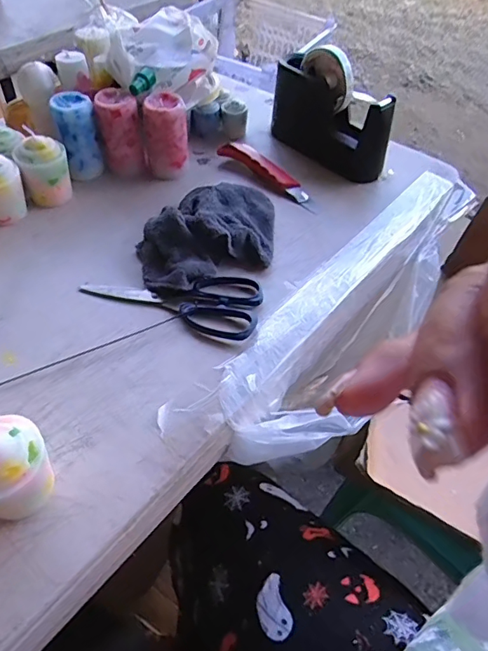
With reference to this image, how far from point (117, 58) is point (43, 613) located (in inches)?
23.06

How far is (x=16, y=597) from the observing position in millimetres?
317

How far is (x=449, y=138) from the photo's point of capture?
7.946 feet

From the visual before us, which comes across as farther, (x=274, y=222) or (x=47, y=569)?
(x=274, y=222)

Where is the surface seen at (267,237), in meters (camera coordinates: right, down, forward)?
(0.027, -0.099, 0.548)

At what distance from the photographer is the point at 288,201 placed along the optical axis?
0.62 m

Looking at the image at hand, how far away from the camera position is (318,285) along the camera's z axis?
0.52 m

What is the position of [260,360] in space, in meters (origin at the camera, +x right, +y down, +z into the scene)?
(0.015, 0.032, 0.449)

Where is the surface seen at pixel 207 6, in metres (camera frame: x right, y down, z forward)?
(-0.094, -0.819, 1.256)

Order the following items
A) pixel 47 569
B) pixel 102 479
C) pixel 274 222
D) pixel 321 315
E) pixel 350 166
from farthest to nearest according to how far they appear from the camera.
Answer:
1. pixel 350 166
2. pixel 274 222
3. pixel 321 315
4. pixel 102 479
5. pixel 47 569

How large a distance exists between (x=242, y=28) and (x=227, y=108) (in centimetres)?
75.4

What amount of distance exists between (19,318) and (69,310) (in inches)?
1.90

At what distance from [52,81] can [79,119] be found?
0.10 metres

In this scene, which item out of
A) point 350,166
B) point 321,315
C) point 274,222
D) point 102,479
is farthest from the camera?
point 350,166

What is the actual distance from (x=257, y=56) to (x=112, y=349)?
3.706 ft

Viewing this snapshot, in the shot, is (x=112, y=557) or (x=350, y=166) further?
(x=350, y=166)

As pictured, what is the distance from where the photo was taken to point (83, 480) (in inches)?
14.51

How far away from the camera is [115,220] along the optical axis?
59.4 cm

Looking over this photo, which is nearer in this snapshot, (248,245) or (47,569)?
(47,569)

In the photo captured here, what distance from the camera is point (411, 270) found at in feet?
1.95

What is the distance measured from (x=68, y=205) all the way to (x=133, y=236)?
109mm

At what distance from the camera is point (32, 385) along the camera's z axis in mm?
422

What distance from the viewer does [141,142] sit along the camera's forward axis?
24.90 inches
